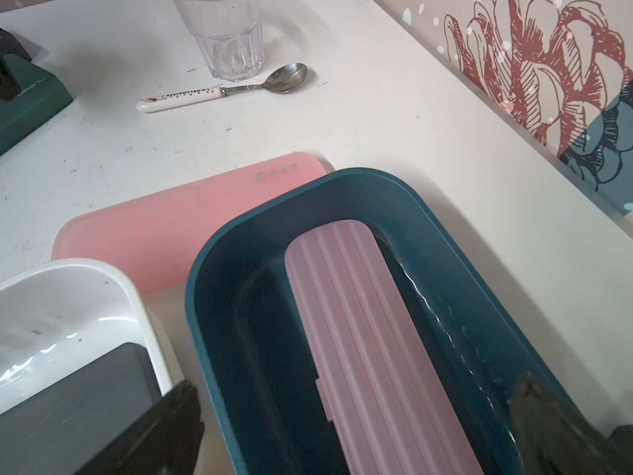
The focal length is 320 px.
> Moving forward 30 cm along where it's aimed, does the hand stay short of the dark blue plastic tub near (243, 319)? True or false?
False
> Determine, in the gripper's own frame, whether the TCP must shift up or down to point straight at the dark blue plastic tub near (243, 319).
Down
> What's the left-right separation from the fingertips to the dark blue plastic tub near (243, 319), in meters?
Left 0.085 m
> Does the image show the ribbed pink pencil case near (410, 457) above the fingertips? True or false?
False
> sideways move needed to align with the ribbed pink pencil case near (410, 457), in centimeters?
Right 3.1 cm
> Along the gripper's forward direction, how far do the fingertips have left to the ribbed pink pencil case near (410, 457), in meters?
~0.049 m
